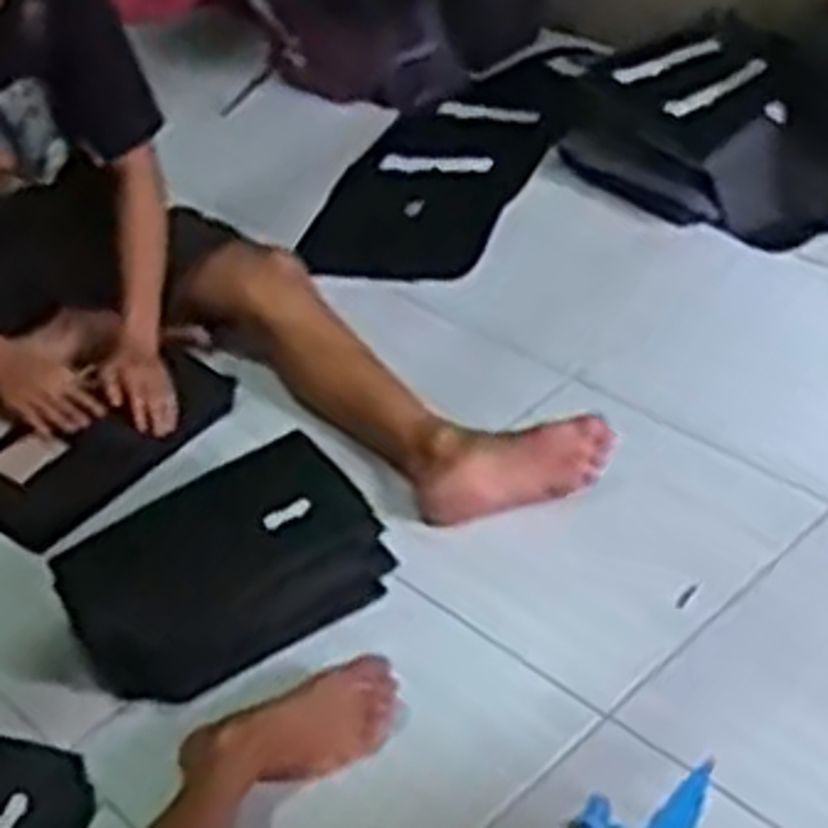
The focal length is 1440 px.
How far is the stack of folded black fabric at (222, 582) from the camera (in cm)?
157.5
